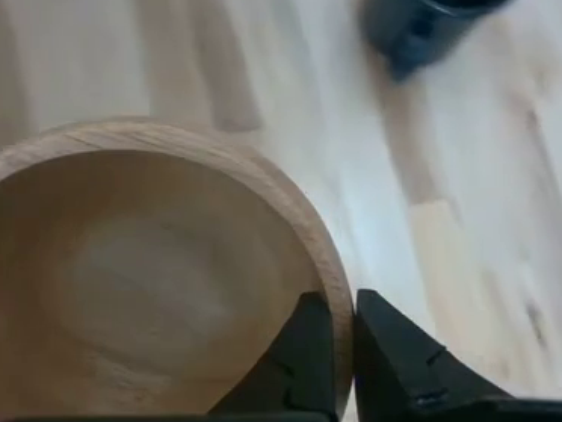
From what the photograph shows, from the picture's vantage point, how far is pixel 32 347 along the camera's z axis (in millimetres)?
124

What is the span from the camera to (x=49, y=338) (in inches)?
4.97

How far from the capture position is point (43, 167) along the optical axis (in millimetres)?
100

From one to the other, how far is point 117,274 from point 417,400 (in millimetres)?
92

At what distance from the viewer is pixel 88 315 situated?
13.0cm

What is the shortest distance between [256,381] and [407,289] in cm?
32.9

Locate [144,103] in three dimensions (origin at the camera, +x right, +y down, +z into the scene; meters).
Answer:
(-0.106, -0.083, 0.381)

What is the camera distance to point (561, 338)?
0.381 m

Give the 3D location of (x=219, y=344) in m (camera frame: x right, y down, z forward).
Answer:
(-0.017, 0.037, 0.134)

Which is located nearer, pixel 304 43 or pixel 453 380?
pixel 453 380

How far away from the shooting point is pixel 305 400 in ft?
0.200

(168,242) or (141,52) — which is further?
(141,52)

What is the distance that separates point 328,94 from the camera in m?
0.396

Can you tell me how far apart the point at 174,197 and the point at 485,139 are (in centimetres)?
34.6

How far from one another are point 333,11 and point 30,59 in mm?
242

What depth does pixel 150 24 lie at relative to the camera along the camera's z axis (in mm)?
392

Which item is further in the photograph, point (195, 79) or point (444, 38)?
point (195, 79)

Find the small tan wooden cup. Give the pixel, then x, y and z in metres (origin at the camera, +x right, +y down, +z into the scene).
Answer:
(100, 300), at (-0.048, 0.024, 0.130)
